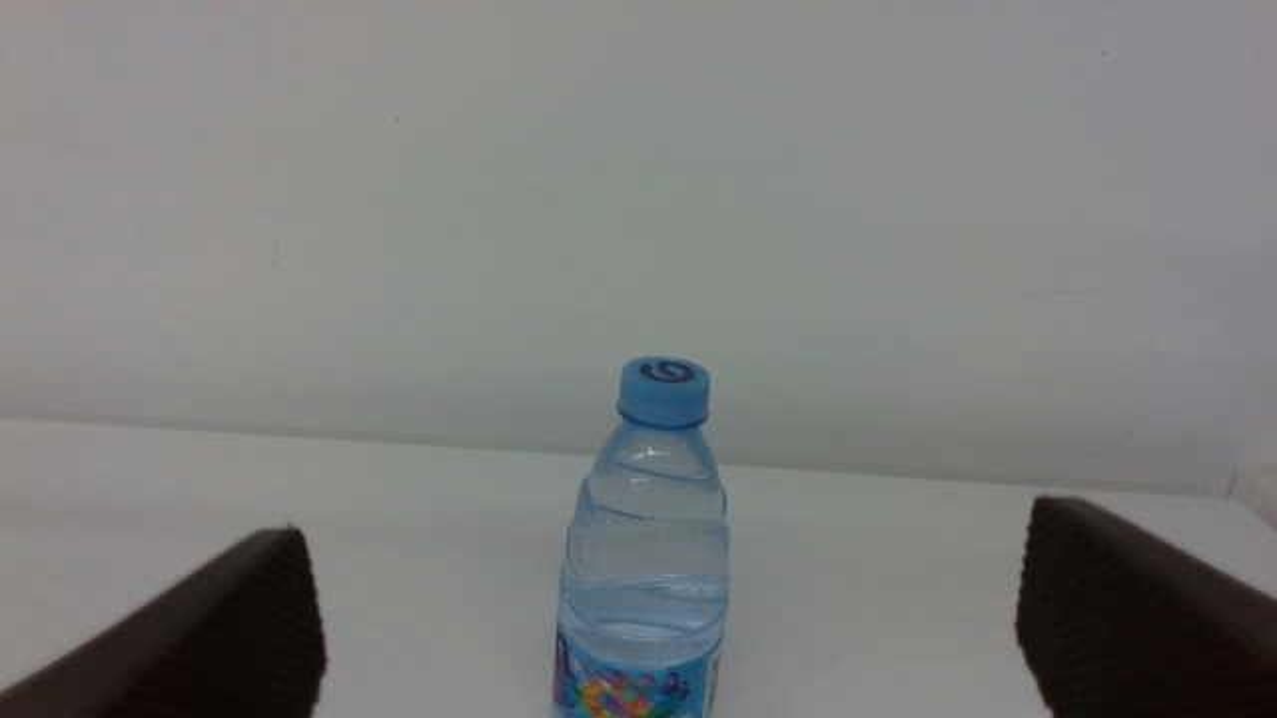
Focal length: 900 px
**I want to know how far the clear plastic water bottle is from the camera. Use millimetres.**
351 millimeters

